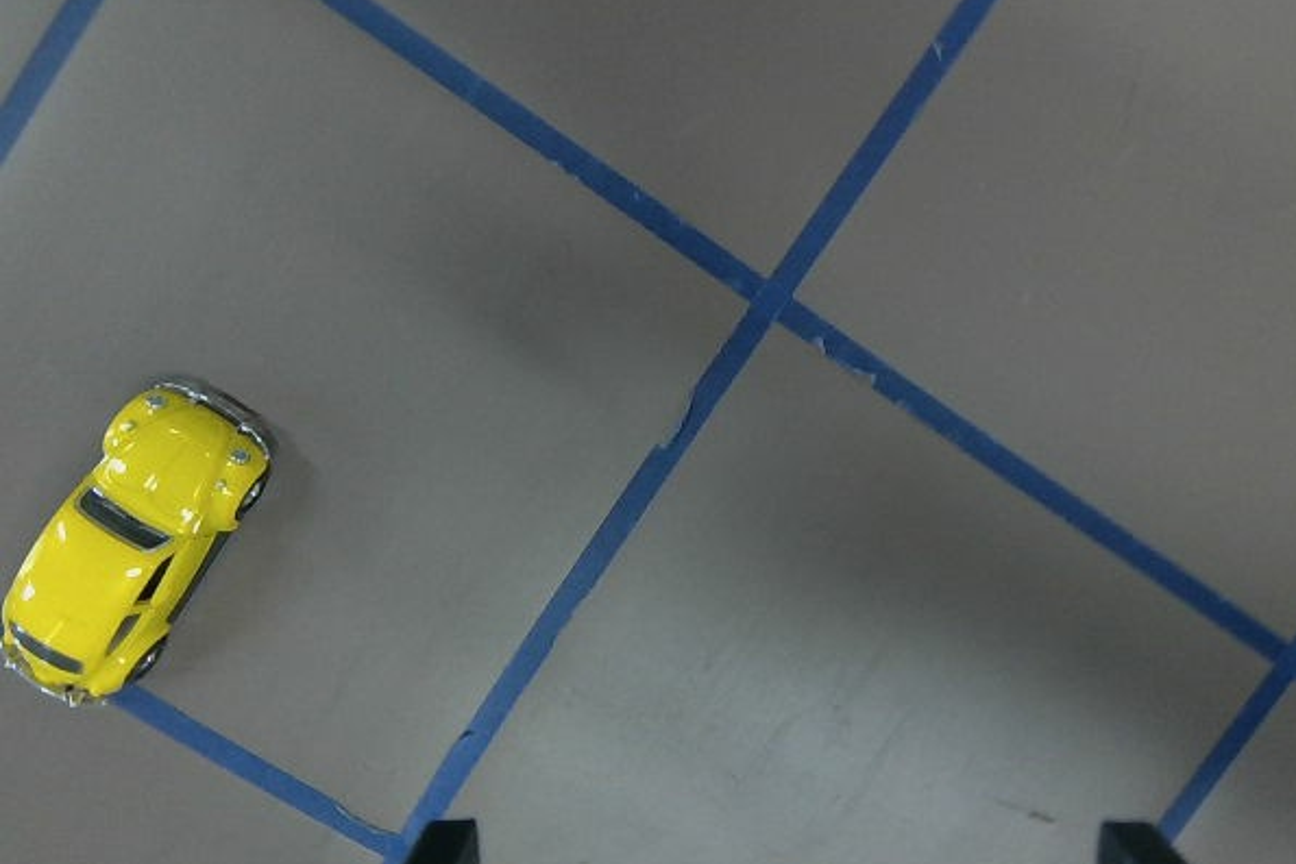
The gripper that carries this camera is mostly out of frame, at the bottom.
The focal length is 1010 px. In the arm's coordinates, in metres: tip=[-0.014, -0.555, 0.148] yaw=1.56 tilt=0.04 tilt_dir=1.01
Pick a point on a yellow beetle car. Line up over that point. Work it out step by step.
Yellow beetle car: pixel (103, 582)
Going straight down, the gripper lands at: (725, 597)
Offset right in the picture ≈ -0.188 m
Offset up in the picture ≈ 0.011 m
Picture right, in the arm's axes = (cos(yaw), sin(yaw)) = (cos(1.56), sin(1.56)) = (0.011, 1.000)
Picture up, in the arm's axes = (-sin(yaw), cos(yaw)) = (-1.000, 0.011)
Move = offset right × picture right + offset up × picture up = -0.188 × (0.011, 1.000) + 0.011 × (-1.000, 0.011) = (-0.013, -0.188) m
Target = tip + move = (-0.014, -0.555) + (-0.013, -0.188) = (-0.027, -0.743) m
Distance to move = √((-0.013)² + (-0.188)²) = 0.188 m
Lined up before the move (within 0.02 m)? 0.188 ≥ 0.02, so no
